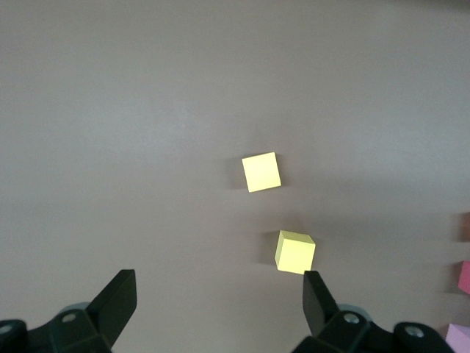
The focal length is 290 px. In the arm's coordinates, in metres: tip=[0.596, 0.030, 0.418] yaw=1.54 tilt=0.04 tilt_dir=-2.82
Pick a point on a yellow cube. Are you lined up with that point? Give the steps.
Yellow cube: pixel (296, 246)
Spot straight below the gripper: (235, 199)
Offset right in the picture ≈ 0.114 m
Offset up in the picture ≈ -0.085 m
Picture right, in the arm's axes = (cos(yaw), sin(yaw)) = (cos(1.54), sin(1.54)) = (0.031, 1.000)
Picture up, in the arm's axes = (-sin(yaw), cos(yaw)) = (-1.000, 0.031)
Move = offset right · picture right + offset up · picture up = 0.114 · (0.031, 1.000) + (-0.085) · (-1.000, 0.031) = (0.089, 0.111) m
New position = tip + move = (0.596, 0.030) + (0.089, 0.111) = (0.685, 0.141) m
Distance to move = √(0.089² + 0.111²) = 0.142 m
Lined up (within 0.02 m)? 0.142 ≥ 0.02, so no
